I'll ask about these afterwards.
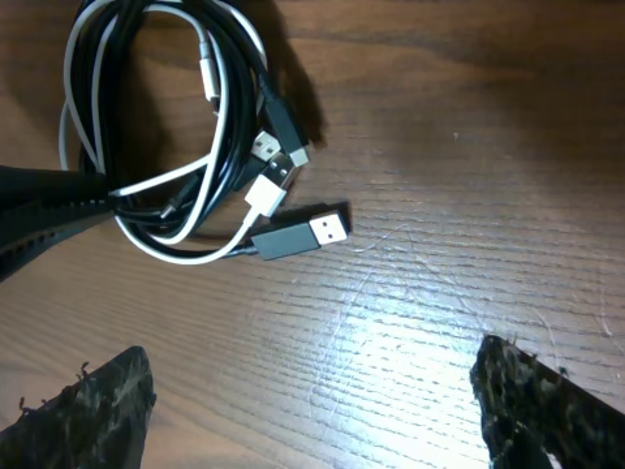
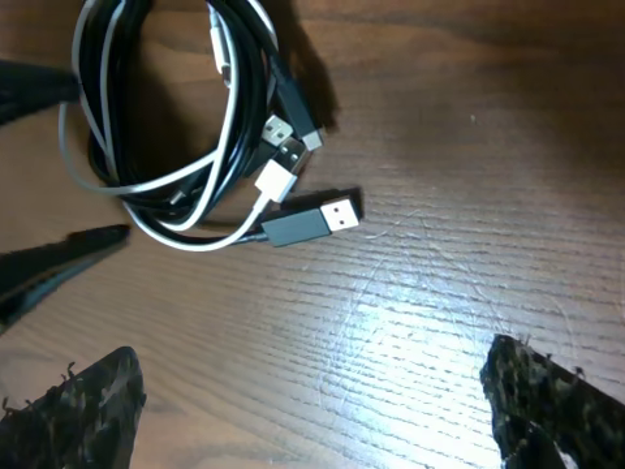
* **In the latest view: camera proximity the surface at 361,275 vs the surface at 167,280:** surface at 361,275
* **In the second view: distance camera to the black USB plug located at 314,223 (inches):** 6.7
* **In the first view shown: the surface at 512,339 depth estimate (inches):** 6.0
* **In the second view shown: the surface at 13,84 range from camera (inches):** 6.6
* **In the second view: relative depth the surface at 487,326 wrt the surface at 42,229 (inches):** -4.6
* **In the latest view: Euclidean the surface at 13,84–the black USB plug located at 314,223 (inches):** 5.3
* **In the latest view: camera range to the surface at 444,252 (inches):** 6.2
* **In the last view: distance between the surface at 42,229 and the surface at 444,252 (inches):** 10.0
